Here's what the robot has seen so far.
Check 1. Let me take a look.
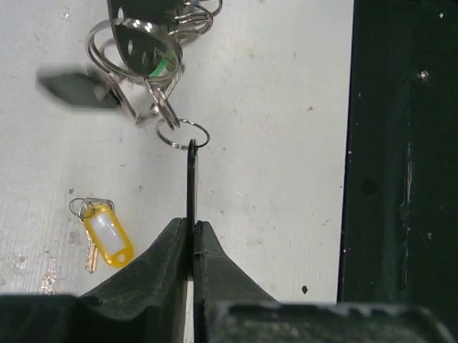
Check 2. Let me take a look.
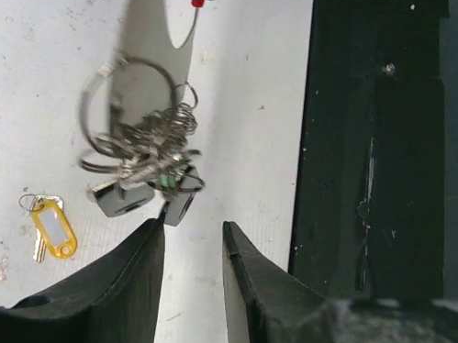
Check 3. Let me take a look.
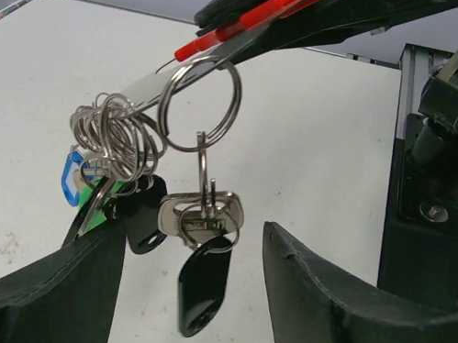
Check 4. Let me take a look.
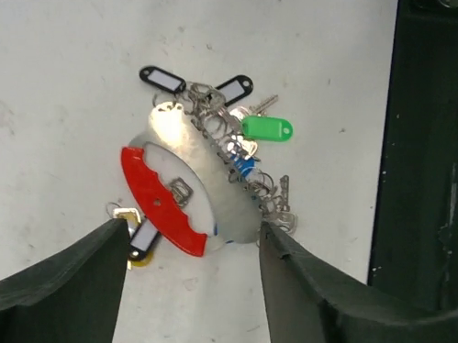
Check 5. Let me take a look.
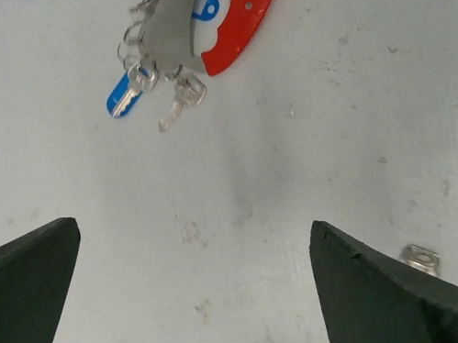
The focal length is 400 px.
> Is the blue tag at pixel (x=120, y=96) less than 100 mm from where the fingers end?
no
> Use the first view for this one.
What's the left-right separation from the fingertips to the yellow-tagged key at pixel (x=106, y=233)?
Roughly 67 mm left.
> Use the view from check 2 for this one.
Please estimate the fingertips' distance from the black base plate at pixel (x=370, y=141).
approx 264 mm
